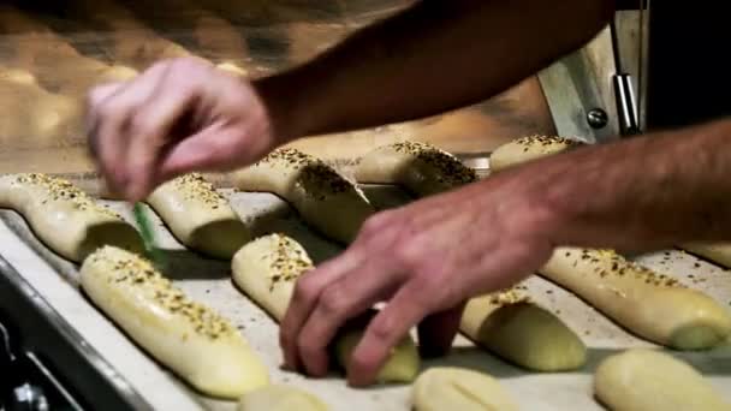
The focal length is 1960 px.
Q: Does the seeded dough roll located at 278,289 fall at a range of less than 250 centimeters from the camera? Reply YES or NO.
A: YES.
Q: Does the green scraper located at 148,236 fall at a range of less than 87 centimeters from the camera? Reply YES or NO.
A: NO.
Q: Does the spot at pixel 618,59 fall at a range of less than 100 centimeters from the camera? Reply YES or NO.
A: NO.
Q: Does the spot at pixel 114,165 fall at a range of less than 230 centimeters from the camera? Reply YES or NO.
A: YES.
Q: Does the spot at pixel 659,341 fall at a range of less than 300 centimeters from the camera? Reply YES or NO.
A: YES.
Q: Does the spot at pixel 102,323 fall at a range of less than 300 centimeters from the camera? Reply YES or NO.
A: YES.
